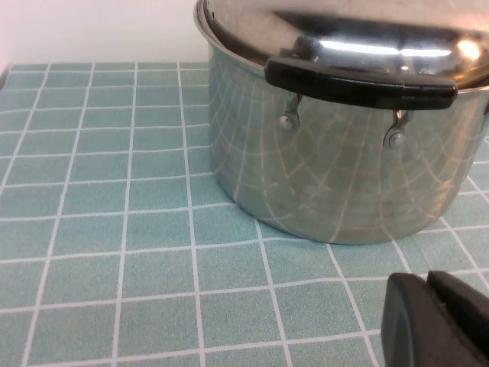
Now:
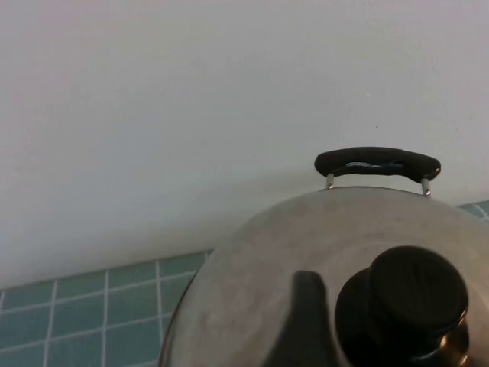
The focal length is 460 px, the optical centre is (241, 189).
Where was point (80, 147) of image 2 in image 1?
out of view
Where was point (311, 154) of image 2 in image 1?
out of view
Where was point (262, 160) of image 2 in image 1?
out of view
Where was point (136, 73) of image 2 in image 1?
out of view
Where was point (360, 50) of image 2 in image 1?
out of view
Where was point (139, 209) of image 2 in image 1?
out of view
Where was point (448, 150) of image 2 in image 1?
out of view
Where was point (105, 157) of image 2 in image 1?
out of view
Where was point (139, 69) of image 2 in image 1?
out of view
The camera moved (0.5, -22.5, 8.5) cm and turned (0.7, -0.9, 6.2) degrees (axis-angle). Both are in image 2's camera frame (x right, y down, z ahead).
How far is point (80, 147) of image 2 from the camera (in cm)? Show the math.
Match in image 1: out of view, so can't triangulate
Depth by eye: about 39.4 cm
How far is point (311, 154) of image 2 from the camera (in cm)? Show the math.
Match in image 1: out of view, so can't triangulate
Depth by eye: about 43.8 cm
